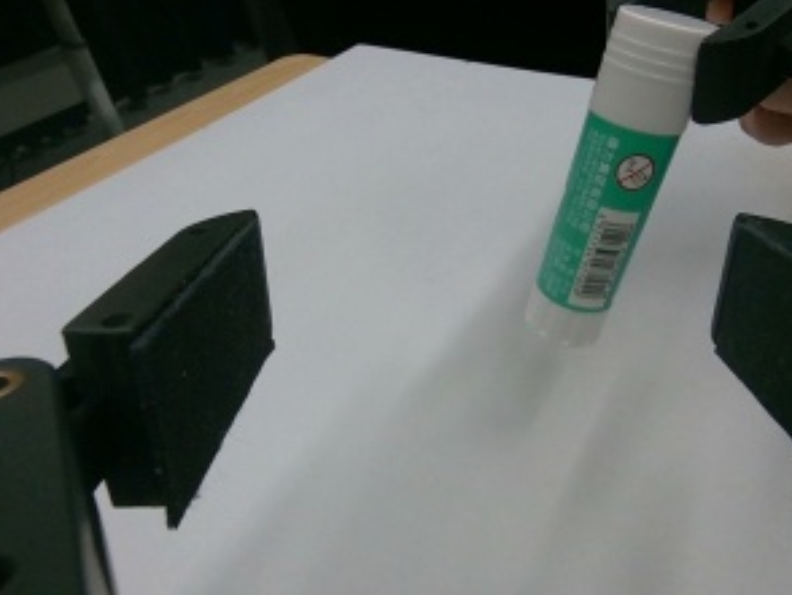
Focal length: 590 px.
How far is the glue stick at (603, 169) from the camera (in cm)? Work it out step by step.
Physical size: about 2.4 cm
Edges: (572, 160), (658, 185)
Size in the image = sqrt((658 - 572)^2 + (185 - 160)^2) = 90 px
Depth = focal length * physical size / size in the image = 590 * 2.4 / 90 = 15.7 cm
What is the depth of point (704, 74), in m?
0.137
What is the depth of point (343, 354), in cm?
26.2
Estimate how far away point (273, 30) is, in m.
1.428
